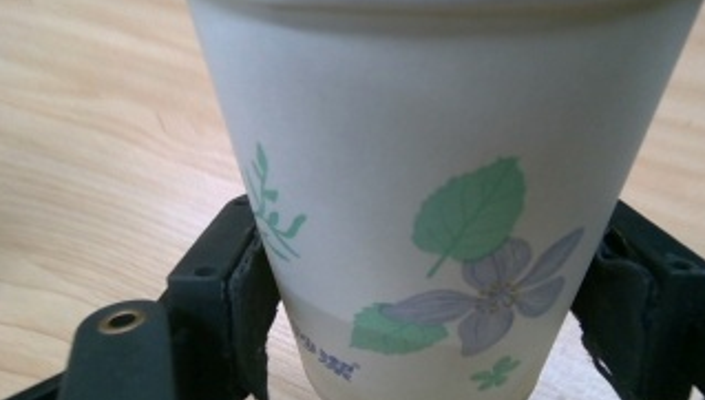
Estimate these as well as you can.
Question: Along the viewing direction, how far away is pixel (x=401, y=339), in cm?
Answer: 6.8 centimetres.

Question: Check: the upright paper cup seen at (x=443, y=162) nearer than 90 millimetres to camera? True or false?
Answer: True.

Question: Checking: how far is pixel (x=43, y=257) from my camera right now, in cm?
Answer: 21.4 centimetres.

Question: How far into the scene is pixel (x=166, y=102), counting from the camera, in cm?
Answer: 27.4 centimetres.

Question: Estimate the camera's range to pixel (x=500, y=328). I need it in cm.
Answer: 6.7 centimetres.

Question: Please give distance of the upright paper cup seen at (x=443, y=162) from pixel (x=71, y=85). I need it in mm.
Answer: 307 millimetres.

